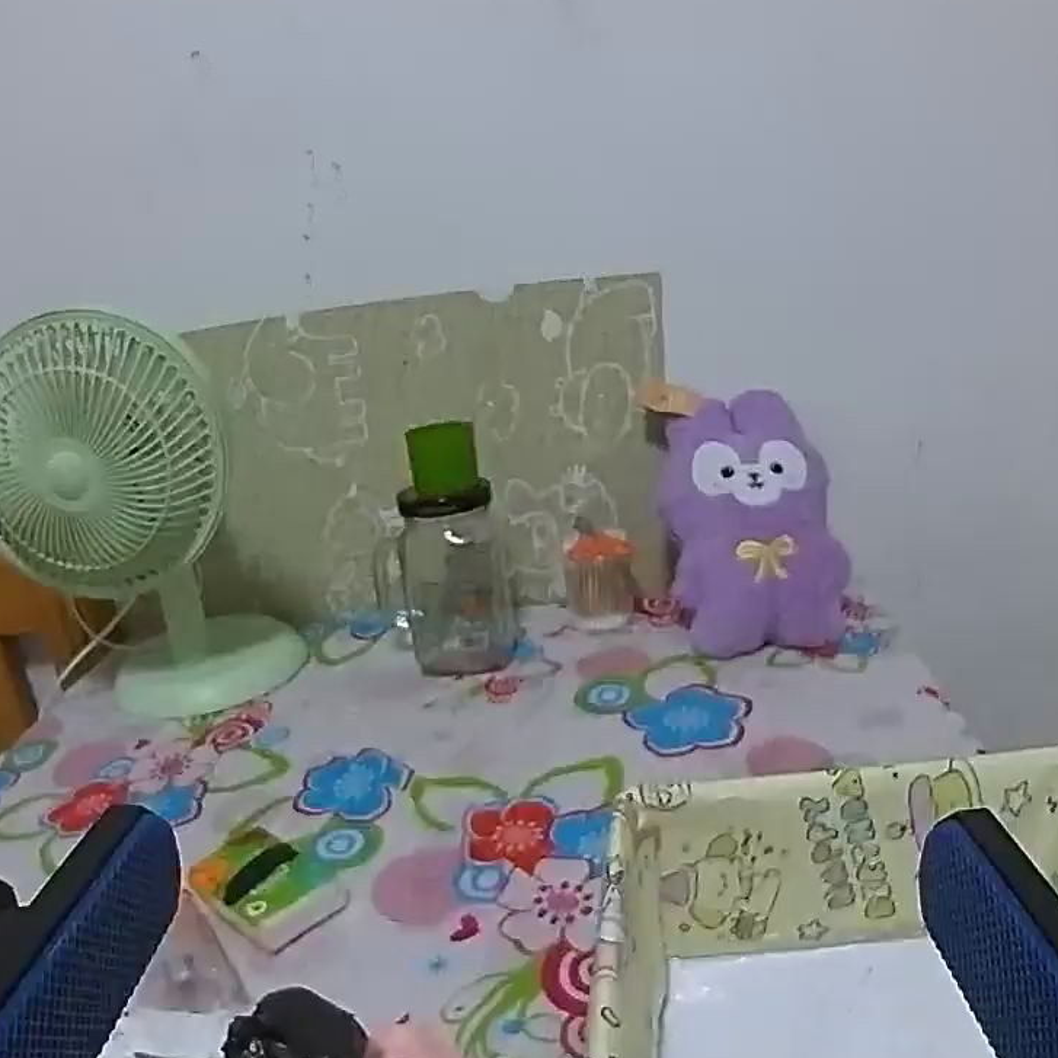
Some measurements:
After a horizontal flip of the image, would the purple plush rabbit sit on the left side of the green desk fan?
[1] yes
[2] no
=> [1]
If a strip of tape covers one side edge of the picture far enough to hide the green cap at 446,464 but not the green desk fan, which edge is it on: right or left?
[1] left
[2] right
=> [2]
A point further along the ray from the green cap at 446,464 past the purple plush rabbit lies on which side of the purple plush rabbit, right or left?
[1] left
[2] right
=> [2]
